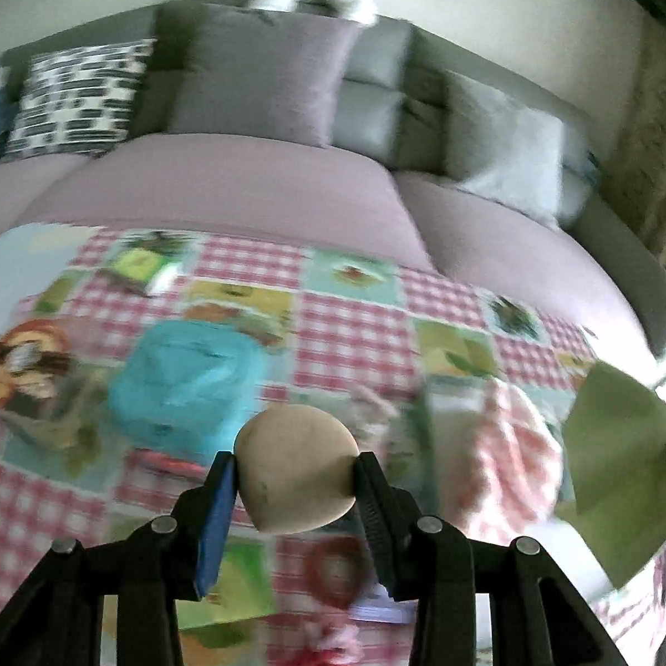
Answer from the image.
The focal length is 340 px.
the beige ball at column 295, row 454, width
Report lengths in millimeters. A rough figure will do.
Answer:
About 41 mm.
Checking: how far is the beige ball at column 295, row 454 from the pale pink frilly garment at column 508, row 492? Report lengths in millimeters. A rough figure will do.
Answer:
About 209 mm.
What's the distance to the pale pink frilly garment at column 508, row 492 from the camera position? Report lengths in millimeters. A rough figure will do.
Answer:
About 220 mm.
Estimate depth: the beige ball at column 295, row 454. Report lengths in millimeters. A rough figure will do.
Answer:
About 117 mm.
